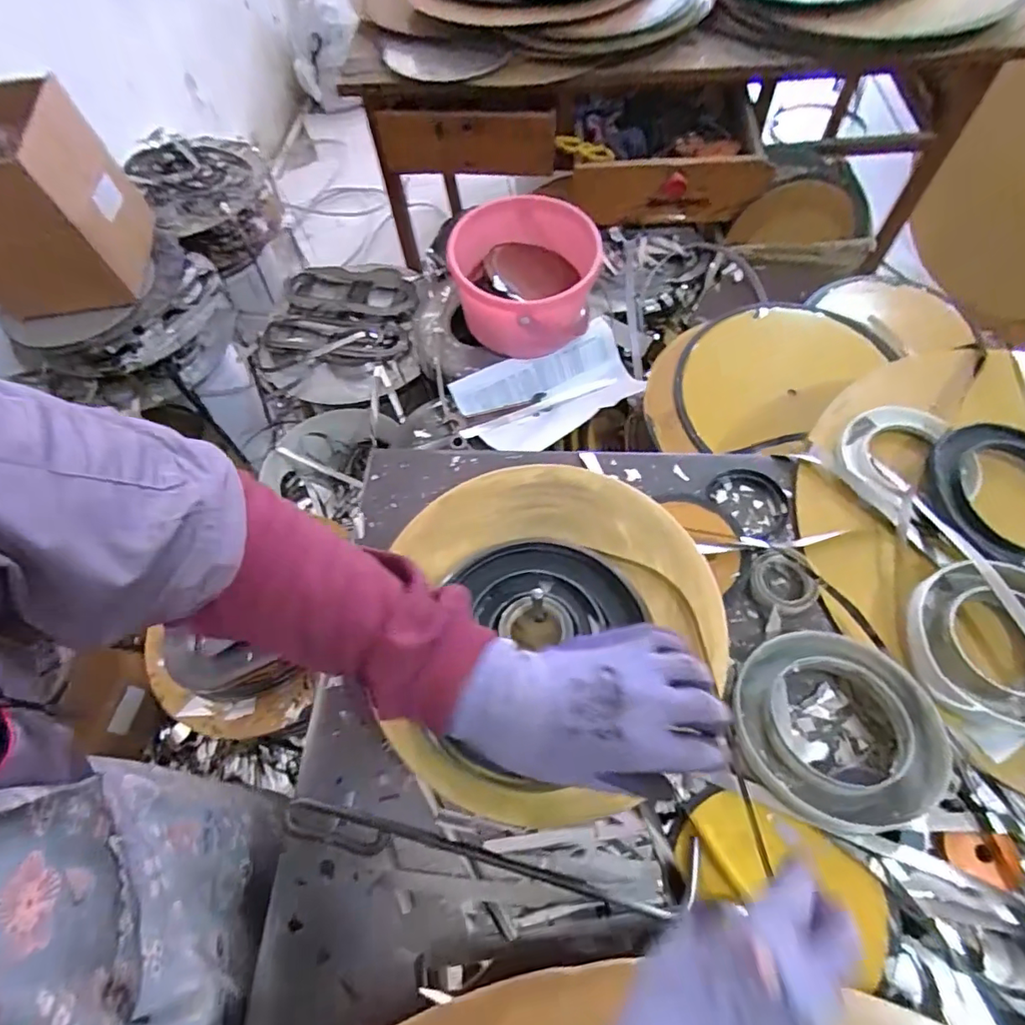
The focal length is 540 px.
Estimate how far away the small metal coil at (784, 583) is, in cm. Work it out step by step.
Opposite edges: (748, 584), (818, 584)
Physical span ≈ 6.3 cm
Apparent span = 818 - 748 = 70 px
Distance = focal length * physical span / apparent span = 540 * 6.3 / 70 = 48.6 cm
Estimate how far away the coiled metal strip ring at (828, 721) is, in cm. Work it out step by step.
Opposite edges: (734, 735), (949, 736)
Physical span ≈ 16.8 cm
Apparent span = sqrt((949 - 734)^2 + (736 - 735)^2) = 215 px
Distance = focal length * physical span / apparent span = 540 * 16.8 / 215 = 42.2 cm
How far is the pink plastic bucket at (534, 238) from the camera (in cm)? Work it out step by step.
Opposite edges: (524, 195), (524, 358)
Physical span ≈ 25.6 cm
Apparent span = 358 - 195 = 163 px
Distance = focal length * physical span / apparent span = 540 * 25.6 / 163 = 84.8 cm
